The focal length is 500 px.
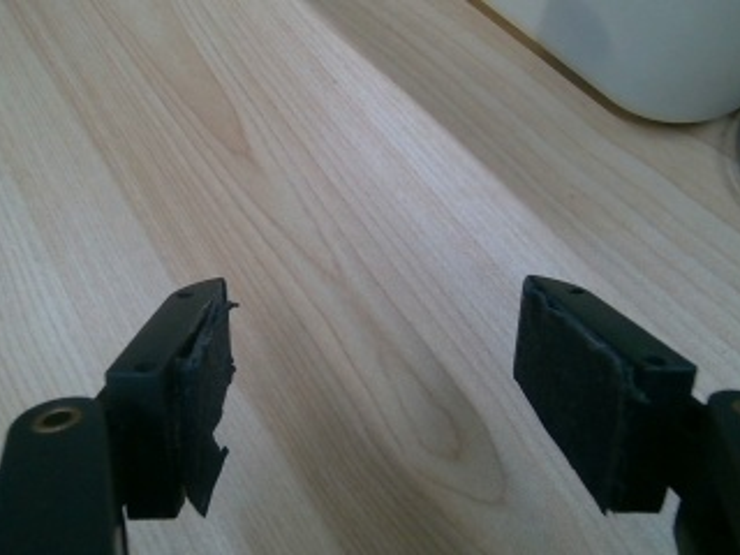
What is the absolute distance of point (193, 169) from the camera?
0.500 feet

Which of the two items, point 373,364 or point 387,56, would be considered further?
point 387,56

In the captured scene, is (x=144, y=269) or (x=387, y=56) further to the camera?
(x=387, y=56)

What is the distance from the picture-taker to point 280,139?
15.7 centimetres

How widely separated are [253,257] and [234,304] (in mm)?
15

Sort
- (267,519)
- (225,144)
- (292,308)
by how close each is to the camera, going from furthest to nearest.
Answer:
(225,144) → (292,308) → (267,519)

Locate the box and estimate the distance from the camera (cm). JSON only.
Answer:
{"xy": [676, 54], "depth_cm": 13.6}

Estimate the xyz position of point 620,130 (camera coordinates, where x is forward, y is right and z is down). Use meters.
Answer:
(0.158, 0.076, -0.045)

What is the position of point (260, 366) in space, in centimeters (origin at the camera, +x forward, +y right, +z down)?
(12.8, -2.9, 2.3)

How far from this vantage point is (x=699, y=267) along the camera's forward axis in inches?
5.52

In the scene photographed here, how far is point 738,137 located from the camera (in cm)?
15.5

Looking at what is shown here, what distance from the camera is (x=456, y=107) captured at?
16.2 centimetres

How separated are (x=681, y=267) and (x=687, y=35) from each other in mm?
59

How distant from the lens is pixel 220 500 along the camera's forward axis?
0.116 metres

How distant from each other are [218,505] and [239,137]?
107 millimetres

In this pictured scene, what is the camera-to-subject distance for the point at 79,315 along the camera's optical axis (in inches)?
5.25

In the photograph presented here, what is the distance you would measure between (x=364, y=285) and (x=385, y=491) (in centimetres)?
5.2

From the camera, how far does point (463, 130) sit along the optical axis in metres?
0.158
